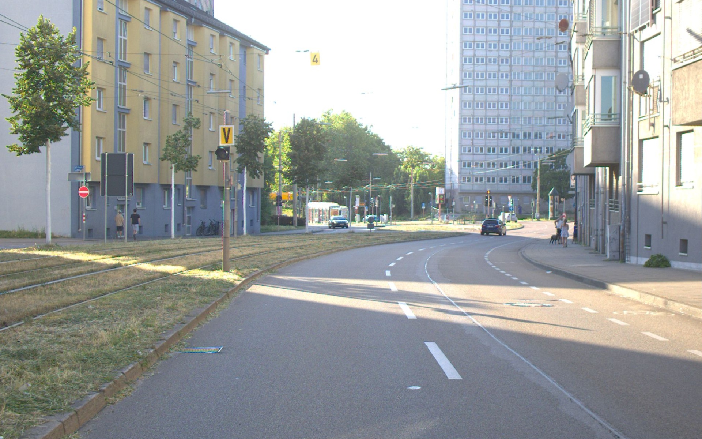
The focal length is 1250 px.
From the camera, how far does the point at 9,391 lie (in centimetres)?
917

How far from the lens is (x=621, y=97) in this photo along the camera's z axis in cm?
4214

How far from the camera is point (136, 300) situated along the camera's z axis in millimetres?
17842

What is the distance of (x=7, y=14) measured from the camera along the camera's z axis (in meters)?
69.6

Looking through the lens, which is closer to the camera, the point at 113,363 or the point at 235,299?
the point at 113,363

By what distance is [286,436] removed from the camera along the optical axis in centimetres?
820

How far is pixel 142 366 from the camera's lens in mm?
10647

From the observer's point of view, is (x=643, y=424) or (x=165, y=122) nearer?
(x=643, y=424)

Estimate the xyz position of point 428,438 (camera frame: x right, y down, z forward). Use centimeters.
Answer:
(52, 146, 822)

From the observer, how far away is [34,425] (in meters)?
7.86

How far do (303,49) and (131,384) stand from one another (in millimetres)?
26353

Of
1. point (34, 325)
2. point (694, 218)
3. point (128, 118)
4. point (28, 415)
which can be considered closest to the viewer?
point (28, 415)

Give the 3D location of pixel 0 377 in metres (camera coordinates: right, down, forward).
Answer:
(-2.63, 1.22, 9.44)

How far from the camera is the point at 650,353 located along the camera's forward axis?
13.0 meters

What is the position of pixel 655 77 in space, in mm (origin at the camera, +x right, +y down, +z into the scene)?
(8102, -3600, 33045)

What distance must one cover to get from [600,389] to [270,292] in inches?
458

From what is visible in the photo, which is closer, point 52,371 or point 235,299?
point 52,371

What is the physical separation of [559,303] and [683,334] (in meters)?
4.76

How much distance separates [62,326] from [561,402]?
6840 millimetres

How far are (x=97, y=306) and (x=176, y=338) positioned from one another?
4113 mm

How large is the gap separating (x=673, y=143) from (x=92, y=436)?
26.2 m

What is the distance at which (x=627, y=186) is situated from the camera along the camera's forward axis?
42.0 m

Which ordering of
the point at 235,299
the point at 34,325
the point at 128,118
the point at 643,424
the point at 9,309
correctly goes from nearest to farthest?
1. the point at 643,424
2. the point at 34,325
3. the point at 9,309
4. the point at 235,299
5. the point at 128,118
